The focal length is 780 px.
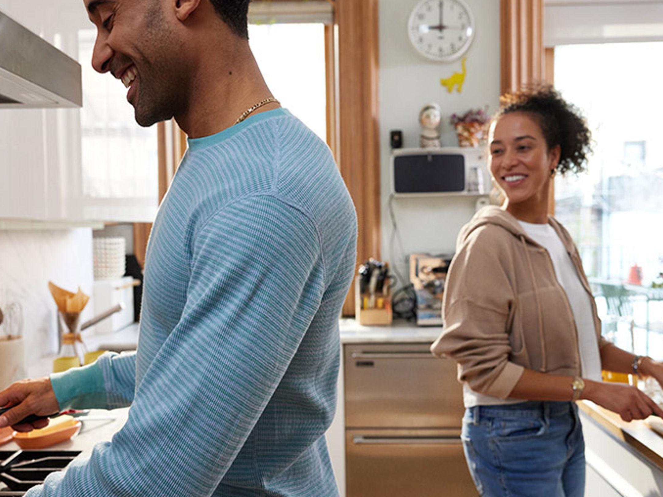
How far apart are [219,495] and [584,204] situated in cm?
334

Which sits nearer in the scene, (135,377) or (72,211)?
(135,377)

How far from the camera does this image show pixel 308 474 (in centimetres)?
95

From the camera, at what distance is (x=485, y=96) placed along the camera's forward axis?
12.4ft

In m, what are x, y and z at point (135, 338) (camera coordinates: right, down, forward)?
(-0.79, 0.36, 3.12)

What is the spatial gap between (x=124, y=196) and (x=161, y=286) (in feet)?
6.45

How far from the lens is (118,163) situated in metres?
2.62

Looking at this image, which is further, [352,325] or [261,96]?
[352,325]

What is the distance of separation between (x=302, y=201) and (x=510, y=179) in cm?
126

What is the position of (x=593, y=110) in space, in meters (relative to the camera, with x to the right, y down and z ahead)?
(1.27, -0.67, 3.88)

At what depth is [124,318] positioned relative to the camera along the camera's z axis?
140 inches

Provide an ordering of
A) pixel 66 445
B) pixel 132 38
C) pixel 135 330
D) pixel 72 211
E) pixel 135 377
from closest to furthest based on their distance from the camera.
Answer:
pixel 132 38
pixel 135 377
pixel 66 445
pixel 72 211
pixel 135 330

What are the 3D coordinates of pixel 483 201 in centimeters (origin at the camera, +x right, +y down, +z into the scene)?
(73, -22, 384)

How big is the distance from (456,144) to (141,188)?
1571mm

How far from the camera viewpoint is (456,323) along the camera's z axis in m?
1.77

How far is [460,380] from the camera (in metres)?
1.76

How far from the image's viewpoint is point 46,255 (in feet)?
9.08

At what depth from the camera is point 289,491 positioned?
0.91 metres

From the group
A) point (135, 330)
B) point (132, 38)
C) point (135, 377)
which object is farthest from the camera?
point (135, 330)

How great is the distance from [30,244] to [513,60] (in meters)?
2.32

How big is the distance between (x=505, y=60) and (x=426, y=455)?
185 cm

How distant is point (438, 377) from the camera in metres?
3.22
